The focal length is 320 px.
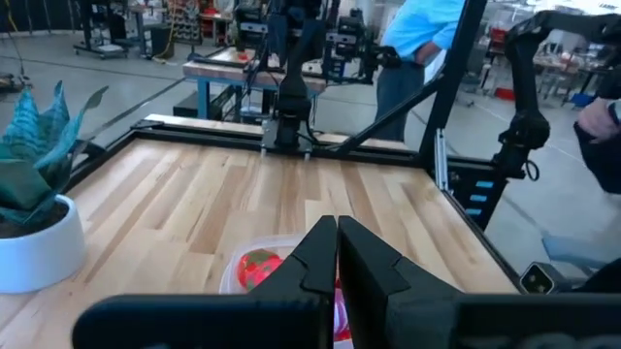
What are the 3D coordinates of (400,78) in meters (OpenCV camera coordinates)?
(0.504, -0.579, 1.807)

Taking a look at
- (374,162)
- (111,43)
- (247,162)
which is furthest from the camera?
(111,43)

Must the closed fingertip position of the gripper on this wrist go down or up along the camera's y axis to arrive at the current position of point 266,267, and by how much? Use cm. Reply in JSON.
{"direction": "down", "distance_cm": 8.2}

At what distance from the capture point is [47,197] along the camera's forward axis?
1.127 ft

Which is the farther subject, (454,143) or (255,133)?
(454,143)

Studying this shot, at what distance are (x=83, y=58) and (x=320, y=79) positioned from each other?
4426 mm

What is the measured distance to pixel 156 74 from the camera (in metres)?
4.27

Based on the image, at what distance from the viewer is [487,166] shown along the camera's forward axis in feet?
2.77

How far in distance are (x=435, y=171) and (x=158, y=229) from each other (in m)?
0.64

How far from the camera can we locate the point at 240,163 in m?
0.72

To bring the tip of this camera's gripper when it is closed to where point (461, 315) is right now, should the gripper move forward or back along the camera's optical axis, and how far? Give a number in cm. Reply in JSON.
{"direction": "back", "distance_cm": 7.3}

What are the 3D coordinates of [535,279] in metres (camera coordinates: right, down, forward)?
(0.317, 0.145, 0.444)

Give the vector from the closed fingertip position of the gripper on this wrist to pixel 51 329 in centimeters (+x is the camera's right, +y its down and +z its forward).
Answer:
(-28.2, 13.9, 21.5)

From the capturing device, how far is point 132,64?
14.604ft

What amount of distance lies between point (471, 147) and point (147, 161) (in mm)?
2943

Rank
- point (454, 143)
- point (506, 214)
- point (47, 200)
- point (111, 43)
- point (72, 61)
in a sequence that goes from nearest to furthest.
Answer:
point (47, 200) < point (506, 214) < point (454, 143) < point (72, 61) < point (111, 43)

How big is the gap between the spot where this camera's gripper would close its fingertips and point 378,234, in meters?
0.46

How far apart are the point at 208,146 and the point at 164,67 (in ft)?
14.56

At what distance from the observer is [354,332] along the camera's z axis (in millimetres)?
84

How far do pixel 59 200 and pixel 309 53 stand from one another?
0.39m

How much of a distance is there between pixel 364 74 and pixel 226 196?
1.50 meters

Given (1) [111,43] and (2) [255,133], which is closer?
(2) [255,133]

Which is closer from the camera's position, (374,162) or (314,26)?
(314,26)

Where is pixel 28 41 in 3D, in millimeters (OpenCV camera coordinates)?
(-3887, -1877, 4260)

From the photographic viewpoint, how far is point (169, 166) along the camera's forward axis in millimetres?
667

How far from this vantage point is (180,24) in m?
4.60

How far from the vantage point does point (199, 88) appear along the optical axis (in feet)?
5.74
